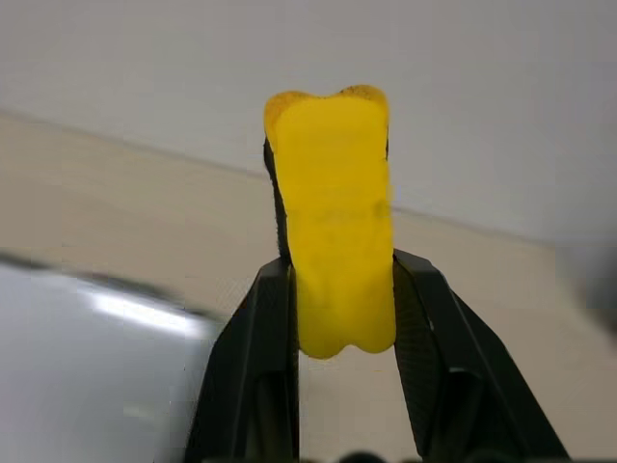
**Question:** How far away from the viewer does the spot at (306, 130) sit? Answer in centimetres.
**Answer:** 9.2 cm

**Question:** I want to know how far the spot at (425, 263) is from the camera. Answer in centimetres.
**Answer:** 9.1 cm

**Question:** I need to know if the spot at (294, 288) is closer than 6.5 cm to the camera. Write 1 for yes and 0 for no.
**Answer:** 0

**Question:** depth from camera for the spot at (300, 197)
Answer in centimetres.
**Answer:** 9.0 cm

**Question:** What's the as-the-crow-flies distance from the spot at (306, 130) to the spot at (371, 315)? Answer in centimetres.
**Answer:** 4.7 cm

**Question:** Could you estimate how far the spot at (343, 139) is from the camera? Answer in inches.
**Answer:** 3.6 in

